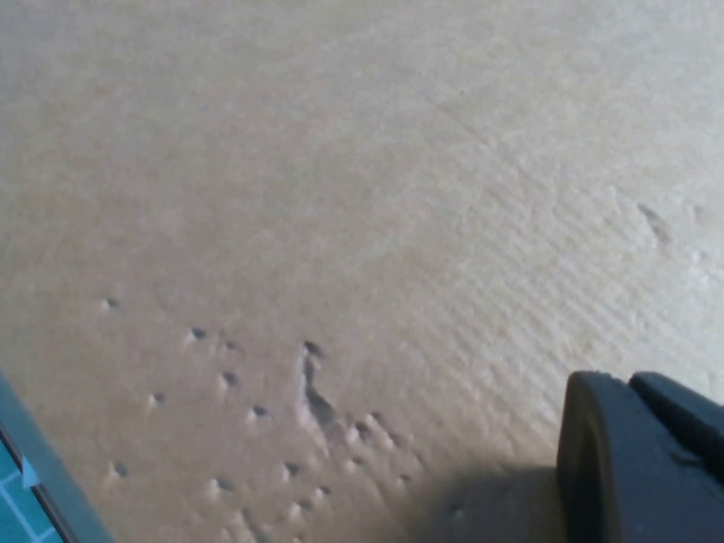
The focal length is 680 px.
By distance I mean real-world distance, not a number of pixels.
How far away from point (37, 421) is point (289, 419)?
0.04 meters

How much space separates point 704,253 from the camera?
15.0 centimetres

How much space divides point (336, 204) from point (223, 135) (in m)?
0.03

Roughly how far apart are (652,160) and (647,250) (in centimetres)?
2.9

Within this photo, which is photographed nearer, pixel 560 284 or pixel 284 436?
pixel 284 436

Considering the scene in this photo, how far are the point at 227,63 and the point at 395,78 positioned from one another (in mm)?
39

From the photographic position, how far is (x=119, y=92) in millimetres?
146

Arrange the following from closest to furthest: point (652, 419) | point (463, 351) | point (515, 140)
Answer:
point (652, 419)
point (463, 351)
point (515, 140)

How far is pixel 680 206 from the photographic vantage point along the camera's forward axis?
0.16 meters

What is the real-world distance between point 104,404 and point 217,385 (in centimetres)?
1.7

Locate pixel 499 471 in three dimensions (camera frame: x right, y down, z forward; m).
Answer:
(0.024, 0.031, 0.112)

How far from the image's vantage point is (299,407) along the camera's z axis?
112 millimetres

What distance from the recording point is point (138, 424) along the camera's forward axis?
10.6cm

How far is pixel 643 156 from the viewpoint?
6.48 inches

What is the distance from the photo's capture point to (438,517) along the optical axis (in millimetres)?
106

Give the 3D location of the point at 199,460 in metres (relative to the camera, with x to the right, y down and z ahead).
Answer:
(-0.024, 0.027, 0.105)

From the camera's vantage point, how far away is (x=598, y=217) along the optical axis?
0.15m

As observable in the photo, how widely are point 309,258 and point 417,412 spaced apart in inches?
1.40

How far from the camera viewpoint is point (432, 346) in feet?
0.41

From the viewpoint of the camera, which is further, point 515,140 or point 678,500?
point 515,140

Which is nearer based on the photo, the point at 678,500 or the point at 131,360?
the point at 678,500

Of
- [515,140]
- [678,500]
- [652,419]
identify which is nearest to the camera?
[678,500]

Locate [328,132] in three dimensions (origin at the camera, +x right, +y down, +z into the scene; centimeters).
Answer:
(-0.6, -3.2, 15.0)
